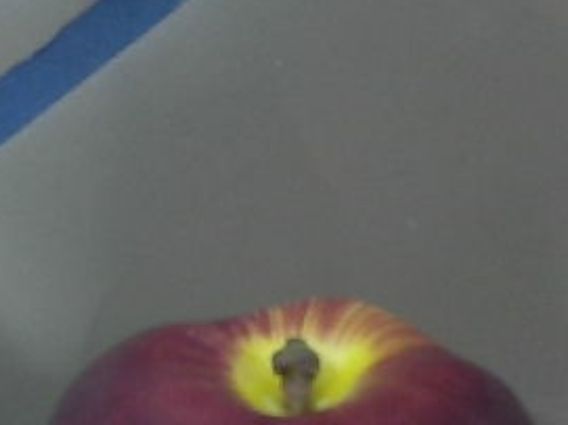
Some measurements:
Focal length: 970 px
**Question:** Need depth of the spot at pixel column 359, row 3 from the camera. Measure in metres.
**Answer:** It's 0.165 m away.

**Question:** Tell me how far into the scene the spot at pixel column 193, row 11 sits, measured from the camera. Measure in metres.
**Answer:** 0.164 m or so.

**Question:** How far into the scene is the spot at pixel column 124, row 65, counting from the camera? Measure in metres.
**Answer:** 0.165 m or so.

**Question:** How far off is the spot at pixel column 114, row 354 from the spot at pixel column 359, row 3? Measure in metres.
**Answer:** roughly 0.071 m

